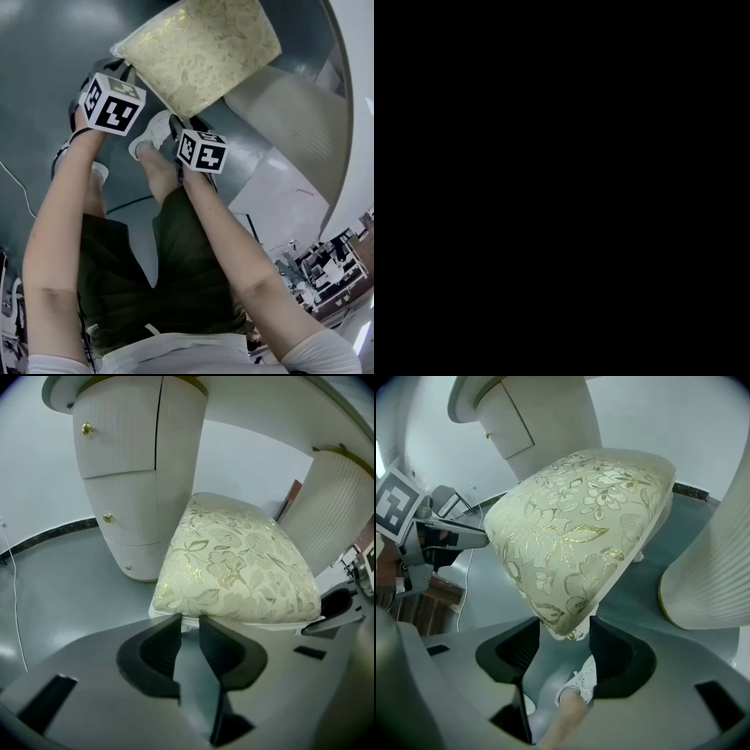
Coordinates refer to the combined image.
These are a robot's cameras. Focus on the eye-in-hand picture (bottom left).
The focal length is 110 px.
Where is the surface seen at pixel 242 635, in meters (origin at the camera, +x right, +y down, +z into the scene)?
(0.038, 0.051, 0.064)

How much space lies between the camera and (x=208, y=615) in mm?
107

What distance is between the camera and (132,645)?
5.5cm

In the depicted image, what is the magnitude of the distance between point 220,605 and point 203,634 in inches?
1.34

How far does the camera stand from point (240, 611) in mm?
107

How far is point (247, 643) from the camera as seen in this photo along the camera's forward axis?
56mm

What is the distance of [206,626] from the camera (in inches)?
3.69

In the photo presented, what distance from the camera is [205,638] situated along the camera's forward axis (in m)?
0.094

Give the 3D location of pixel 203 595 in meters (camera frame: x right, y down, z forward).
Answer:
(0.017, 0.033, 0.110)

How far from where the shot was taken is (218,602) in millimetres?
108

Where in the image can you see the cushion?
(240,561)

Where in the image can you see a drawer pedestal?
(136, 485)

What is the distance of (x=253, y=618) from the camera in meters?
0.107

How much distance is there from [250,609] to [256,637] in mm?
54

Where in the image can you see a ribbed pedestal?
(333, 515)
